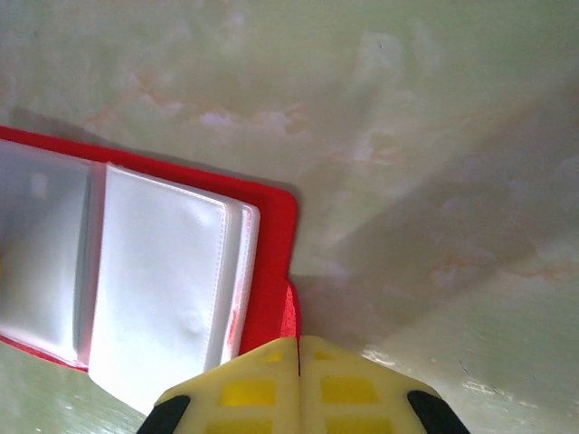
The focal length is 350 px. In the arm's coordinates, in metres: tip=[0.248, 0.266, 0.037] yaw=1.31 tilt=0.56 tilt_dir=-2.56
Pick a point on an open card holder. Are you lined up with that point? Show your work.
Open card holder: at (271, 235)
Where the gripper would land: (331, 322)
Gap right in the image ≈ -0.019 m
Gap up in the image ≈ 0.029 m
Image right, in the arm's axes = (cos(yaw), sin(yaw)) = (cos(1.31), sin(1.31)) = (0.258, 0.966)
Image up, in the arm's axes = (-sin(yaw), cos(yaw)) = (-0.966, 0.258)
Move = gap right × image right + gap up × image up = -0.019 × (0.258, 0.966) + 0.029 × (-0.966, 0.258) = (-0.033, -0.011) m
Goal = tip + move = (0.248, 0.266) + (-0.033, -0.011) = (0.215, 0.255) m
Distance to move = √((-0.033)² + (-0.011)²) = 0.035 m
Lined up (within 0.02 m)? 0.035 ≥ 0.02, so no
